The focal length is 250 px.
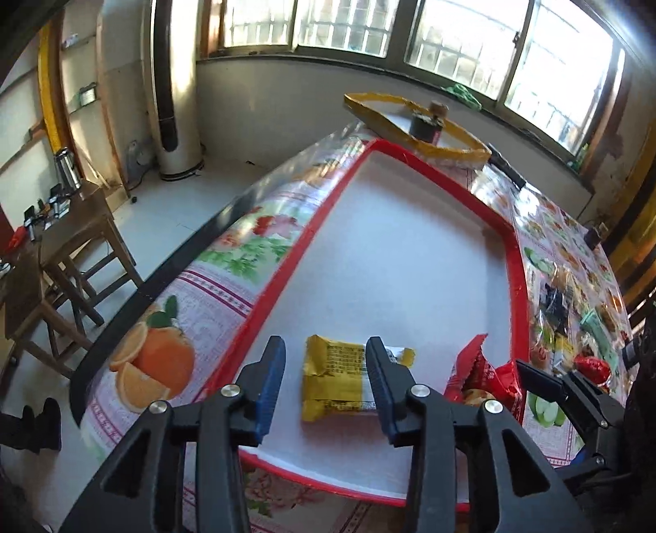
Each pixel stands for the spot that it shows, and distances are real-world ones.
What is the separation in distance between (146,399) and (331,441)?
111 millimetres

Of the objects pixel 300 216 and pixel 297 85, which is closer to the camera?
pixel 300 216

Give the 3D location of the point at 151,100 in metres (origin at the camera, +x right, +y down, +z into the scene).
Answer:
(-1.113, -1.136, 1.022)

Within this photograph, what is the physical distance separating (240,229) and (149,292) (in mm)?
104

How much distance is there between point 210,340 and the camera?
0.136 metres

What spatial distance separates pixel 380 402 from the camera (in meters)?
0.082

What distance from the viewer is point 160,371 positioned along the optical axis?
4.71 inches

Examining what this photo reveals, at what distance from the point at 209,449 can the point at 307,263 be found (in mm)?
128

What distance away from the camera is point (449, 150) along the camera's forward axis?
1.008ft

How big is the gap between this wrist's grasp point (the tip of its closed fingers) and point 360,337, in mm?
34

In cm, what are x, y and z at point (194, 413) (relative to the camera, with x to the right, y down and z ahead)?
(-4.5, 4.7, 6.9)

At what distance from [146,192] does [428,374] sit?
199.0cm

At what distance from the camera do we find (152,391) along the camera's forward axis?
0.364 feet

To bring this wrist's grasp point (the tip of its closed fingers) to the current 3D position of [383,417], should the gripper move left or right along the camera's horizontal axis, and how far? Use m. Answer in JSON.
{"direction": "right", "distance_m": 0.020}

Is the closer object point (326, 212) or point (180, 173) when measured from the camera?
point (326, 212)

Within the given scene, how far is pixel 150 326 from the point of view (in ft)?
0.452

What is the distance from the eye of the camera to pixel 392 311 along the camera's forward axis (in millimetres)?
171

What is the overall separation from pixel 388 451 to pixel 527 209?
586 millimetres

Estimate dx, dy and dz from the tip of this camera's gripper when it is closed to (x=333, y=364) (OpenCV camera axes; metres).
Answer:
(0.005, 0.013, 0.002)

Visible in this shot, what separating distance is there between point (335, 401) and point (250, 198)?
0.243 meters

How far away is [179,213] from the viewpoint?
1.339m

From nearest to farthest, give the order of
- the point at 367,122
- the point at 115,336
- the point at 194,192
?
the point at 115,336 → the point at 367,122 → the point at 194,192

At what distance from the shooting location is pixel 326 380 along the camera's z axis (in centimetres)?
12.8

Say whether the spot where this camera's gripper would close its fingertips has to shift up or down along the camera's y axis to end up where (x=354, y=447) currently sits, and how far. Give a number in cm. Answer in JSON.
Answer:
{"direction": "down", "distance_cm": 6.4}

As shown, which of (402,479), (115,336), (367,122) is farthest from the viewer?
(367,122)

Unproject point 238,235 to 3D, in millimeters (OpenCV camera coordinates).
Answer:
(-71, -34, 196)

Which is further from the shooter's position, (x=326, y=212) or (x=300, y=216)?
(x=300, y=216)
